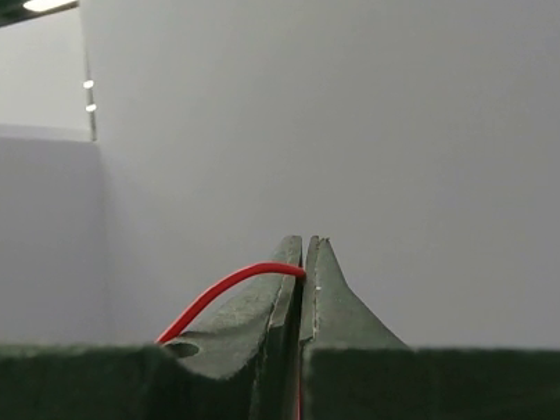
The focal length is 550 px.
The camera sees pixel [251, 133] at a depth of 91.2cm.
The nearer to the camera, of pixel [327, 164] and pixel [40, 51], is pixel [327, 164].
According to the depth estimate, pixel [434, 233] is 75.0cm from the camera.
